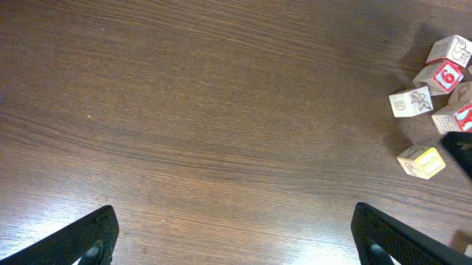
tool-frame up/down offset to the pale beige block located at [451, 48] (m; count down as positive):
-0.038
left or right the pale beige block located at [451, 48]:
right
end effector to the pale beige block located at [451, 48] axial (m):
0.234
